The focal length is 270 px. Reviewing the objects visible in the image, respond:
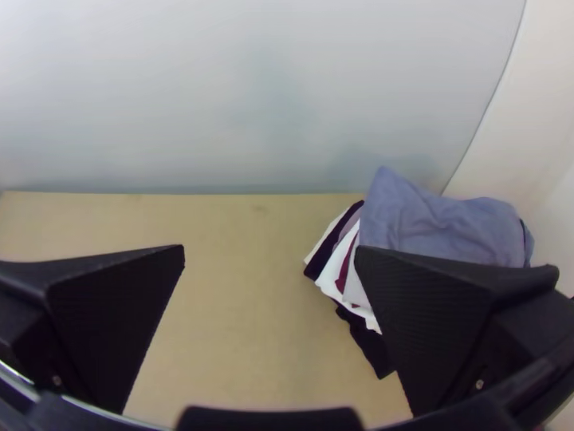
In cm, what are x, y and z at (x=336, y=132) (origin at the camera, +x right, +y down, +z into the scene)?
(11.2, -18.0, 57.9)

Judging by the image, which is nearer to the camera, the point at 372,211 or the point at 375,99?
the point at 372,211

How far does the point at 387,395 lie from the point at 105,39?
792 millimetres

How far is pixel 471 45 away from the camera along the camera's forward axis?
402 millimetres

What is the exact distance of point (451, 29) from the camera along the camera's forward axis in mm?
377

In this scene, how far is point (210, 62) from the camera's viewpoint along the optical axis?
41.1 centimetres

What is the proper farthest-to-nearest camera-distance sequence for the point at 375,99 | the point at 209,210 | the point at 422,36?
the point at 209,210
the point at 375,99
the point at 422,36

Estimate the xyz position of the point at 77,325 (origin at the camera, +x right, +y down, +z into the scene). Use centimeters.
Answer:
(-4.7, 2.7, 4.6)

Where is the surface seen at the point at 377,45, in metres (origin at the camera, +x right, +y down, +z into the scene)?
(0.173, -0.307, 0.414)

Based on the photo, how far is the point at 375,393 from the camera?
0.383 metres

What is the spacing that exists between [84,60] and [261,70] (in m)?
0.348

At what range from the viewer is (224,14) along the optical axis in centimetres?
34.1

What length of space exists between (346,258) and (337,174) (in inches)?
12.68

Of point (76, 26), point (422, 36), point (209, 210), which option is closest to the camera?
point (76, 26)

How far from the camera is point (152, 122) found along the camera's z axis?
0.495m

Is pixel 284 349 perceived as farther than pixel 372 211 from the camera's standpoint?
Yes

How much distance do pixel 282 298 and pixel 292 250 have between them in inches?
4.09

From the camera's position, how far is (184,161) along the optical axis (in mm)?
596

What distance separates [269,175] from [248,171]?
53mm

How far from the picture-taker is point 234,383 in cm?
38.8

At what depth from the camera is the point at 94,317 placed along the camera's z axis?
5.2 cm

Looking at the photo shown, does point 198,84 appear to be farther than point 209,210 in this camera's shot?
No

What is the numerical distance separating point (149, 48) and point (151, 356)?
21.25 inches
